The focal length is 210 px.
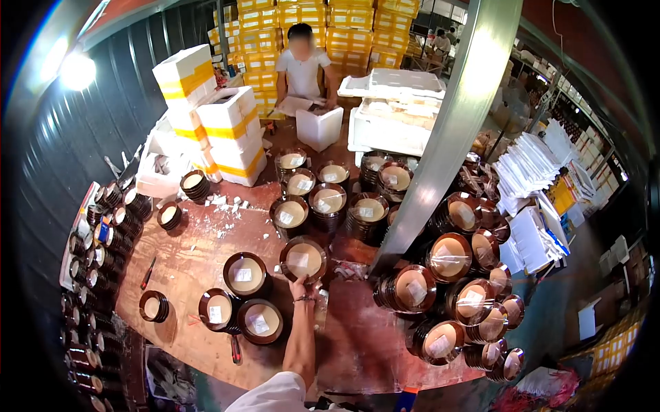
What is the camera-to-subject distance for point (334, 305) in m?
0.815

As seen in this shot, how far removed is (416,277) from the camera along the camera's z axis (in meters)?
0.670

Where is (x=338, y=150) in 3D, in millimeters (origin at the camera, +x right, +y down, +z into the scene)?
(-11, -396, 1420)

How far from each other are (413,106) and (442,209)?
1.817 feet

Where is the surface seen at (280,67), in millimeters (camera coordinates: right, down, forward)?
(-470, -1099, 1329)

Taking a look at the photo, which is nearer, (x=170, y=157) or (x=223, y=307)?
(x=223, y=307)

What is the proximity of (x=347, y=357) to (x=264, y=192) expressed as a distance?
3.169 feet

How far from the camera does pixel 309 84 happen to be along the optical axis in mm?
1519

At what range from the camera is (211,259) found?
3.004 ft

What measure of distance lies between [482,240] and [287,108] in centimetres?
150.7

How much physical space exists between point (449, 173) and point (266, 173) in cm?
110.2

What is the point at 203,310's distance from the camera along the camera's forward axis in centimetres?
59.4

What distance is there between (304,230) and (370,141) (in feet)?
1.897

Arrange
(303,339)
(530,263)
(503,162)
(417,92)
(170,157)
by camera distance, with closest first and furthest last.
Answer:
(303,339) < (417,92) < (170,157) < (530,263) < (503,162)

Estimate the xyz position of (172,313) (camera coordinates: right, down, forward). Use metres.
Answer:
(-0.825, 0.518, 0.688)

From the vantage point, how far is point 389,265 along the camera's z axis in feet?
2.567

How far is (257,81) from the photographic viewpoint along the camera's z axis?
1879mm

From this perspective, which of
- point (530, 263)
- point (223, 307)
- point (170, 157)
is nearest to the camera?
point (223, 307)

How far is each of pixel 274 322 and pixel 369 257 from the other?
1.741 feet

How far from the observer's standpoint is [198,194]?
105.1cm

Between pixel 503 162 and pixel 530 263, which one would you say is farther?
pixel 503 162

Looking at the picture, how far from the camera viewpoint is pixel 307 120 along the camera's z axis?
3.972ft

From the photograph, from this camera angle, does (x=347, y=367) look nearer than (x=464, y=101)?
No
